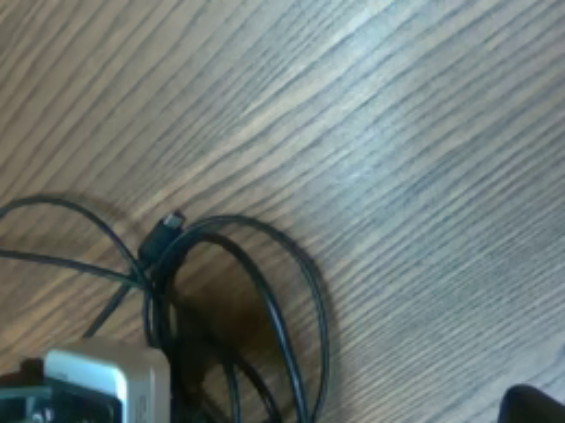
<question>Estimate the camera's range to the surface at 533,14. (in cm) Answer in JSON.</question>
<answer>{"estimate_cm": 28.8}</answer>
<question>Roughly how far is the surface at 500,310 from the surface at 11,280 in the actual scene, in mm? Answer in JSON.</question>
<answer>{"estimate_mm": 259}</answer>
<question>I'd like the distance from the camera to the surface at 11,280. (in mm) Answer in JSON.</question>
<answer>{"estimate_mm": 395}</answer>
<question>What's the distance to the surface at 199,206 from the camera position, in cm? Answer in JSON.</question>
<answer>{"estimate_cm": 35.1}</answer>
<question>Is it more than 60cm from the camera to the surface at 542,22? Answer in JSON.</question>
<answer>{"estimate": false}</answer>
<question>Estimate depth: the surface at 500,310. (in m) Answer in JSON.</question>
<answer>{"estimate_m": 0.325}</answer>
